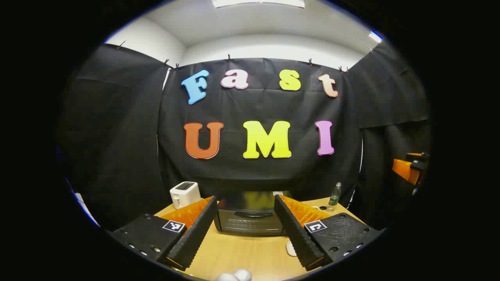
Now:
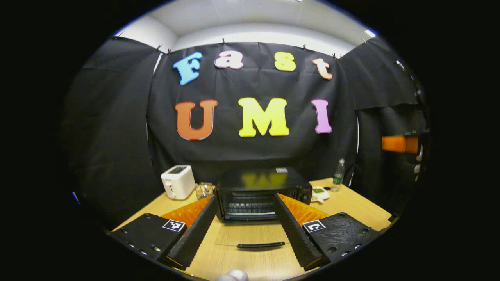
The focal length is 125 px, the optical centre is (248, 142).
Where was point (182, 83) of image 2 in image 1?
[190, 102]
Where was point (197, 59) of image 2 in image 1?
[204, 77]
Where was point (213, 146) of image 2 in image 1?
[219, 166]
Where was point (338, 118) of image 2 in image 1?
[342, 137]
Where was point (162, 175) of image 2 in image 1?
[171, 190]
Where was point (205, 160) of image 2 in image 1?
[211, 178]
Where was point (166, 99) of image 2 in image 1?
[176, 117]
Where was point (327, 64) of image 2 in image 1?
[333, 80]
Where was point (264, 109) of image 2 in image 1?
[267, 132]
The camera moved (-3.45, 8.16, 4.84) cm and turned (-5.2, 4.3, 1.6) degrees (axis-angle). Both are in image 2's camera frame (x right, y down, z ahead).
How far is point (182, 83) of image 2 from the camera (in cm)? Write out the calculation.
Same point in image 1: (190, 102)
Lens distortion: too large to triangulate
Depth ≈ 70.6 cm
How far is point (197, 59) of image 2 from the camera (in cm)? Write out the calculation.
Same point in image 1: (204, 77)
Lens distortion: too large to triangulate
Depth ≈ 69.9 cm
